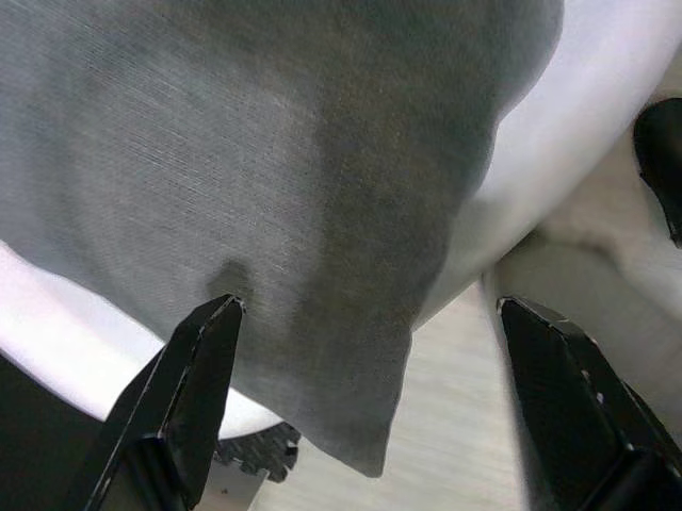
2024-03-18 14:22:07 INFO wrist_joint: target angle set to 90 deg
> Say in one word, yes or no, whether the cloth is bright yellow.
No
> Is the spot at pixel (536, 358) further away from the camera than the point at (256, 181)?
no
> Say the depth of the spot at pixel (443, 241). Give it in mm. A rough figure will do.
162mm
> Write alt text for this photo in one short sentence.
A grey cloth drapes over a smooth white surface between two black gripper fingers.
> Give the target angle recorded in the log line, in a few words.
90 deg
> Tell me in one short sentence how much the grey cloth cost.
The photo can't show what the grey cloth cost.
